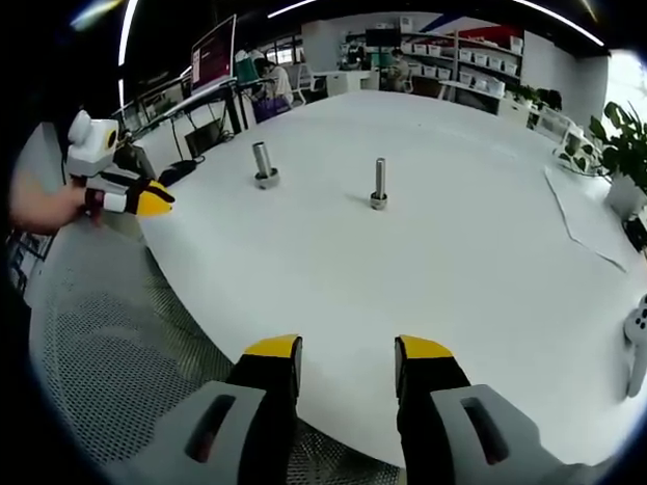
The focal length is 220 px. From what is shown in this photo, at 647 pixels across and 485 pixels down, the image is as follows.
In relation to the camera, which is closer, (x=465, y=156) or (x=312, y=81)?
(x=465, y=156)

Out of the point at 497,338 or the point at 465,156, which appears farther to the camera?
the point at 465,156

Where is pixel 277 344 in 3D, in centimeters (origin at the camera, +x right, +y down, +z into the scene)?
(-2.2, 4.8, 9.5)

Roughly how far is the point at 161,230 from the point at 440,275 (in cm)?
40.0

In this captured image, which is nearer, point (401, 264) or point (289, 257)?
point (401, 264)

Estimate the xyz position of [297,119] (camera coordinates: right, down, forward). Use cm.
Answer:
(-8.4, -37.3, 59.3)

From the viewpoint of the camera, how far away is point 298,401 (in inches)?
4.81

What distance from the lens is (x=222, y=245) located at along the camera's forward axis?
0.24 metres

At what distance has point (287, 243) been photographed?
230 millimetres

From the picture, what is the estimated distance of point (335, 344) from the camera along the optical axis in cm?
15.1

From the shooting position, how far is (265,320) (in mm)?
172

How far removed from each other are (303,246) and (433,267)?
12.9 centimetres

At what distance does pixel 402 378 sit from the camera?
0.249 feet

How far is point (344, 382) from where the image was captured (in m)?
0.13

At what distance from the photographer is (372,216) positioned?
24.2cm

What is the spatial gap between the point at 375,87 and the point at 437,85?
185.3 cm

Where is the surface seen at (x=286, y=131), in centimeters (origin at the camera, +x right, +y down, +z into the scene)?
(-10.2, -29.1, 51.9)

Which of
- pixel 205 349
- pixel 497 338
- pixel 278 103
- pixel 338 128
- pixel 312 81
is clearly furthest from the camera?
pixel 312 81

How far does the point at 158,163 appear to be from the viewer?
5.213 feet

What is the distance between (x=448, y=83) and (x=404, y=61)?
82.99 inches

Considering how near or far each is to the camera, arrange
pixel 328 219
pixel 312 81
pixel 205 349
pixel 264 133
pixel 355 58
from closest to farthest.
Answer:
pixel 205 349, pixel 328 219, pixel 264 133, pixel 312 81, pixel 355 58

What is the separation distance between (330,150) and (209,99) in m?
0.53

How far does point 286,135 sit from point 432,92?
17.139 feet
